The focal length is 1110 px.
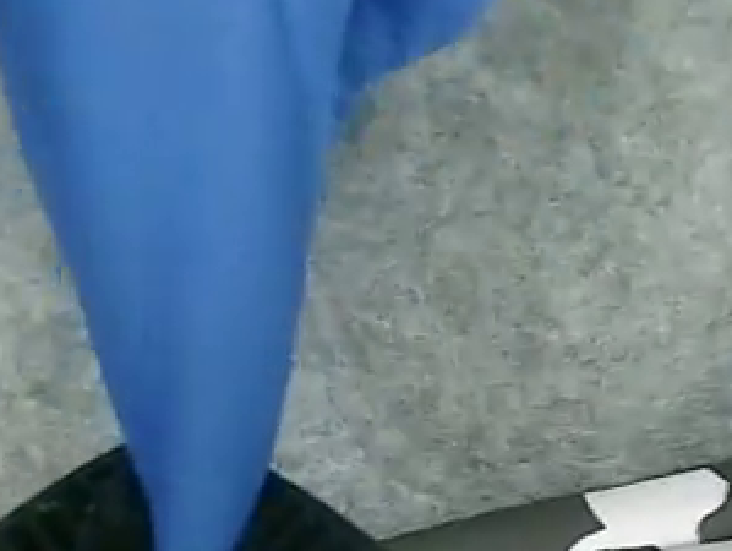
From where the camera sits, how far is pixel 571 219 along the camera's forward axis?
0.183m

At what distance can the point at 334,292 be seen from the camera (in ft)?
0.605

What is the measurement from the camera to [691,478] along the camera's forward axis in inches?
7.73

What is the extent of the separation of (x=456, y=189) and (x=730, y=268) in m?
0.047

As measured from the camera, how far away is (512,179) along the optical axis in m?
0.179

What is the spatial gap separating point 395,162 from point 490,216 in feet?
0.059

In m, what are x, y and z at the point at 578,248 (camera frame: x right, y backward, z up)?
(0.034, -0.185, 0.004)

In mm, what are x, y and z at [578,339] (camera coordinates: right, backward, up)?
(35, -192, -11)

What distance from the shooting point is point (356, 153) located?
17.5 cm

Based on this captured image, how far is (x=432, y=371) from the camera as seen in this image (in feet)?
0.631

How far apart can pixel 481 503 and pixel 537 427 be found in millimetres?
18

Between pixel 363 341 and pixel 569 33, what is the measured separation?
0.058 m

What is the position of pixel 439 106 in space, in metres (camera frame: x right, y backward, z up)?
(0.011, -0.173, 0.026)

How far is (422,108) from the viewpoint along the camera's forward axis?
0.173m

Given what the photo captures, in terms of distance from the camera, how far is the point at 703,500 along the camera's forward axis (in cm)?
19.1

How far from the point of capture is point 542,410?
0.197 metres

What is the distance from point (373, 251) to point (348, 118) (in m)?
0.022
